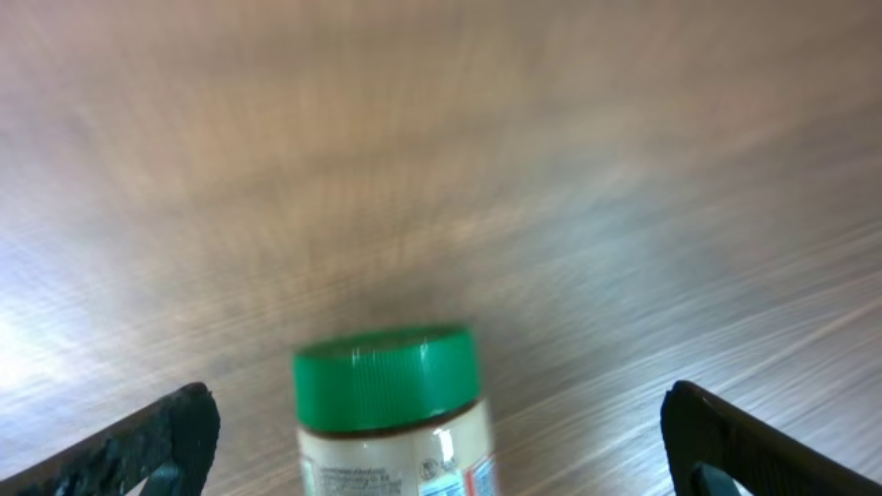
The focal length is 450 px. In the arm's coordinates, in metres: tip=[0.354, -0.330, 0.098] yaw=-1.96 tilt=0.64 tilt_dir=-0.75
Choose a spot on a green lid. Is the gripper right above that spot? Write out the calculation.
Green lid: at (383, 379)
Where the gripper would land: (405, 378)
Gap right in the picture ≈ -0.005 m
Gap up in the picture ≈ 0.000 m
Picture right, in the arm's axes = (cos(yaw), sin(yaw)) = (cos(-1.96), sin(-1.96)) = (-0.379, -0.925)
Picture up, in the arm's axes = (-sin(yaw), cos(yaw)) = (0.925, -0.379)
Move = gap right * picture right + gap up * picture up = -0.005 * (-0.379, -0.925) + 0.000 * (0.925, -0.379) = (0.002, 0.005) m
Goal = tip + move = (0.354, -0.330) + (0.002, 0.005) = (0.356, -0.325) m
Distance to move = sqrt(0.002^2 + 0.005^2) = 0.005 m
Lined up (within 0.02 m)? 0.005 < 0.02, so yes
